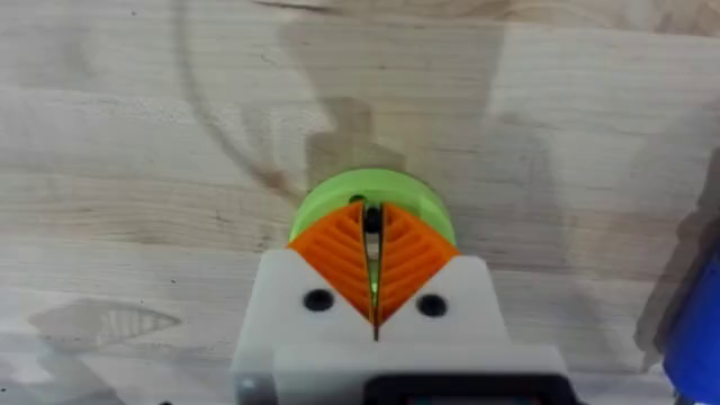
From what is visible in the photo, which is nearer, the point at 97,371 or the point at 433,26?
the point at 433,26

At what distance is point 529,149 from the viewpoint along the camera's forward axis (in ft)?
0.677

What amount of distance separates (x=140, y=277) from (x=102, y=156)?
0.084m

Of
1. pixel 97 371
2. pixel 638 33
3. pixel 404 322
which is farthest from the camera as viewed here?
pixel 97 371

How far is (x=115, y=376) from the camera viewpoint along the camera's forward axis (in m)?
0.312

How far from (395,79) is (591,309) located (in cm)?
19.6

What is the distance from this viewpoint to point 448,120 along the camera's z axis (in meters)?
0.200

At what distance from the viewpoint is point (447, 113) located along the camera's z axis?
0.649 ft

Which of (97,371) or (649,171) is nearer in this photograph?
(649,171)

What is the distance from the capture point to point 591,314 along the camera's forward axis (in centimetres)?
26.4

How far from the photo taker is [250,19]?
17.8cm

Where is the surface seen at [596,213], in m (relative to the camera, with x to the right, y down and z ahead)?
(0.127, 0.009, 0.225)

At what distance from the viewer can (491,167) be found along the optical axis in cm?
21.2

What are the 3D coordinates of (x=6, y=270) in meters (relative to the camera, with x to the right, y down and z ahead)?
(-0.225, 0.047, 0.258)

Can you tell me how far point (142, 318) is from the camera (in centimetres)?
27.8

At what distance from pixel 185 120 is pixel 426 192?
0.411 feet

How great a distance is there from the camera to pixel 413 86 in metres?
0.192

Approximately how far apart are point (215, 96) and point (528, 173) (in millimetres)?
161

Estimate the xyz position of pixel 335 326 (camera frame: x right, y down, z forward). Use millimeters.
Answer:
(-9, 41, 130)

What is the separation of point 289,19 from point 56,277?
223 mm

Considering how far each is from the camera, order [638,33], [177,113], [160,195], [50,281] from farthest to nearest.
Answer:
[50,281] → [160,195] → [177,113] → [638,33]

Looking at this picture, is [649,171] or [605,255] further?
[605,255]

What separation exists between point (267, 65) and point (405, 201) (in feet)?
0.295
